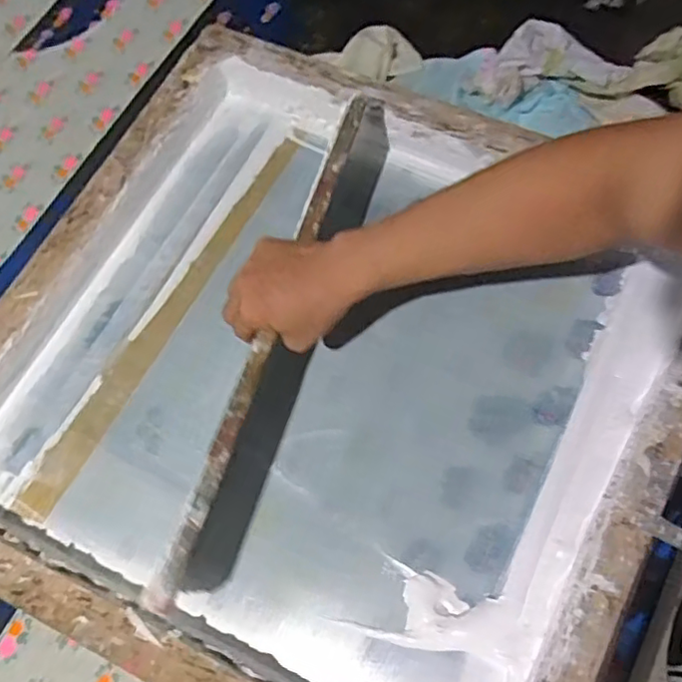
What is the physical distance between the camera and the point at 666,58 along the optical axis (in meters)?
0.65

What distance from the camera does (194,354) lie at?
0.63 m

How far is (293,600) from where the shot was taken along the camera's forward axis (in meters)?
0.51

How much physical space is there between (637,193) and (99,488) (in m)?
0.53

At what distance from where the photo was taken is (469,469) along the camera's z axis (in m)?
0.53

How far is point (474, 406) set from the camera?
557mm

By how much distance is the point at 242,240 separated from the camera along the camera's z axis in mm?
644

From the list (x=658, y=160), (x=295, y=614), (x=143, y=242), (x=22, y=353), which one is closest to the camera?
(x=658, y=160)

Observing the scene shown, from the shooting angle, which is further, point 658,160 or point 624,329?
point 624,329

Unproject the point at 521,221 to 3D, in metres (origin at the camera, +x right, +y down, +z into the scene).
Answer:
(0.124, -0.078, 0.398)

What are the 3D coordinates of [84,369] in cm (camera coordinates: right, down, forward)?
(-26.2, 3.4, 64.9)

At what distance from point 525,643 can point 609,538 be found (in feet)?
0.38

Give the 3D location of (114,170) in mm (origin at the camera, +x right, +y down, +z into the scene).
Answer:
(-234, -174, 684)

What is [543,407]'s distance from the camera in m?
0.55

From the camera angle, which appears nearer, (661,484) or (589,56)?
(661,484)

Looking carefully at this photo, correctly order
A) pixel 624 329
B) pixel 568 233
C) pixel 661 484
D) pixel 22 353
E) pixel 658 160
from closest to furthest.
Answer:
1. pixel 658 160
2. pixel 568 233
3. pixel 661 484
4. pixel 624 329
5. pixel 22 353

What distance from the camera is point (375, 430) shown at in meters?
0.56

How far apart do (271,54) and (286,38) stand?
94 millimetres

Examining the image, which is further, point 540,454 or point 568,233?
point 540,454

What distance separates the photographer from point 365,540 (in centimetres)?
52.2

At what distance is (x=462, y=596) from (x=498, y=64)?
21.46 inches

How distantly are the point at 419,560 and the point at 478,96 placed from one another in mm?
501

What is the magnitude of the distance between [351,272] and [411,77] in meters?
0.36
